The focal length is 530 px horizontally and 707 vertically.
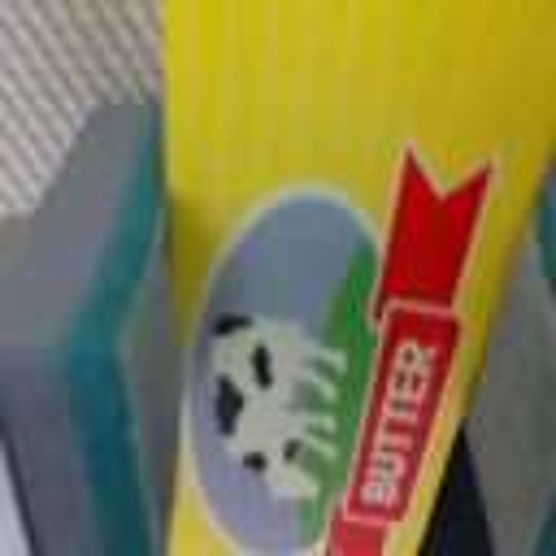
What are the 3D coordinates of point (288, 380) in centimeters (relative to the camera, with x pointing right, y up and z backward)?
(0.2, -1.0, -7.5)

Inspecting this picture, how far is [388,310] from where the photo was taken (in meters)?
0.07

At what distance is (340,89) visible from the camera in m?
0.06

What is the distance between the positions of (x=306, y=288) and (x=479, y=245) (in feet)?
0.07

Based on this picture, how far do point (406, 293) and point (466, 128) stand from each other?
0.02 m

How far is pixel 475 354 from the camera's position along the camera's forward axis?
7.4 centimetres

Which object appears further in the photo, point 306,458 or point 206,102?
point 306,458

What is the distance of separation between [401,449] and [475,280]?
0.02 metres

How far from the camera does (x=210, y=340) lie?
72mm

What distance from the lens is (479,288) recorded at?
0.228 ft

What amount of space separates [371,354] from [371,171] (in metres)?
0.02

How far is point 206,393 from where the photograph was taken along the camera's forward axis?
0.08m

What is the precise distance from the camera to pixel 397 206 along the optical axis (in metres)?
0.06

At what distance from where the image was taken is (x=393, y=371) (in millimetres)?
75

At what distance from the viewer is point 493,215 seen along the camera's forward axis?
2.56 inches

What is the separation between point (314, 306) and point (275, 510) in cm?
3.1

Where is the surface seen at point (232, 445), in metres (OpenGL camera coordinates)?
(-0.007, -0.018, -0.080)

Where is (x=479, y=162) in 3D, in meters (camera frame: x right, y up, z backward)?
(0.024, 0.011, -0.062)

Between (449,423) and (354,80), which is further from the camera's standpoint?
(449,423)
